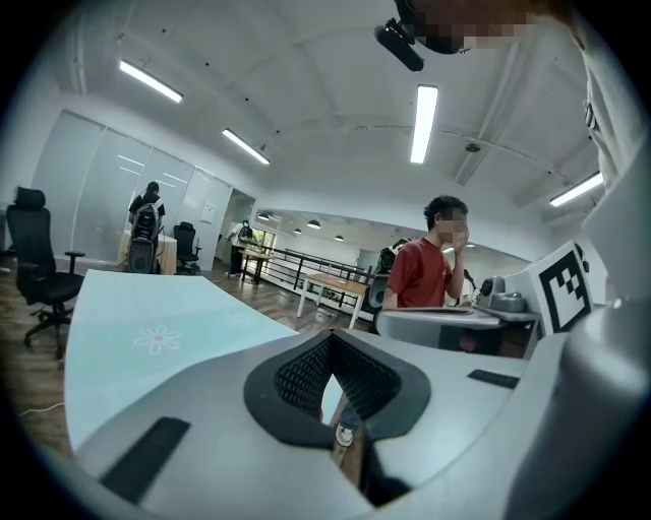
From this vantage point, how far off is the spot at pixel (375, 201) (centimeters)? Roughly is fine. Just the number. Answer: 302
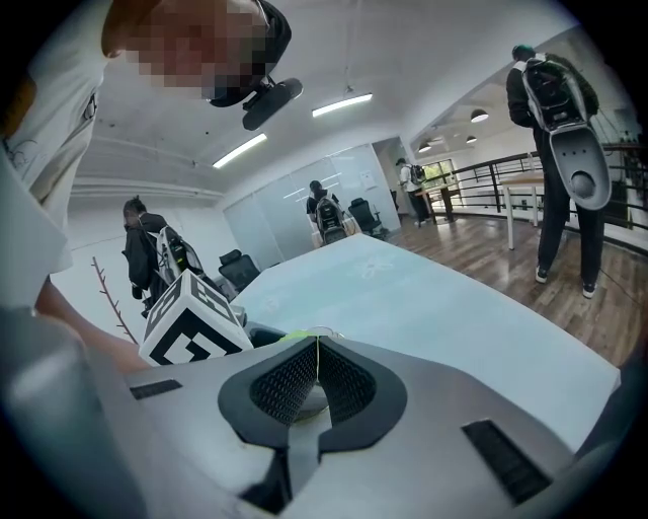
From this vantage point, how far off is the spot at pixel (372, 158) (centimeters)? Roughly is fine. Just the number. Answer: 310
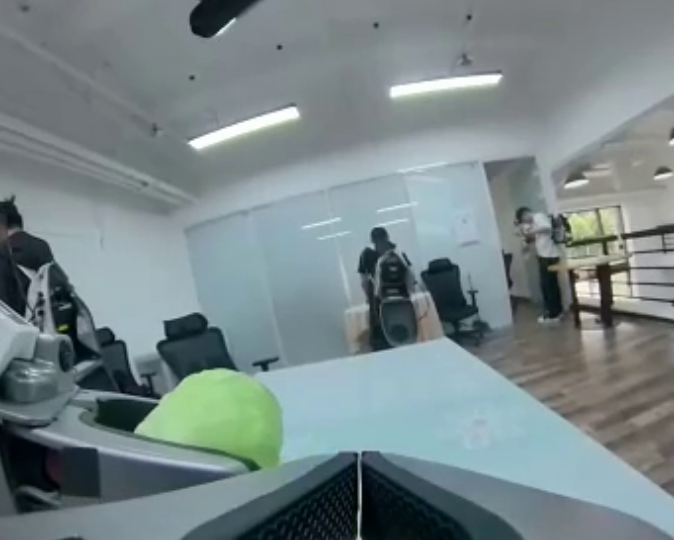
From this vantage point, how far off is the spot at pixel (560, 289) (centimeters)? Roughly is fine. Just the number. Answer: 298
